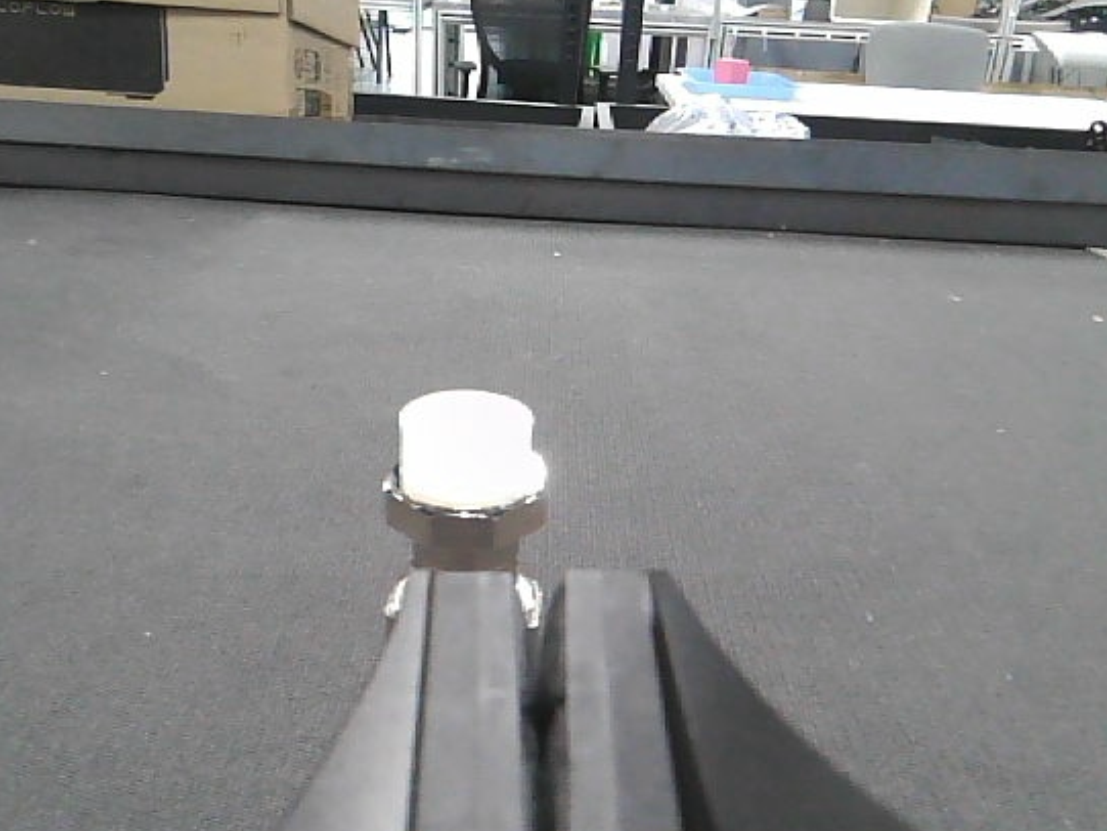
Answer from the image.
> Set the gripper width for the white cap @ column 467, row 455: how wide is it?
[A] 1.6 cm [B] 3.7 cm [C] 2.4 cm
B
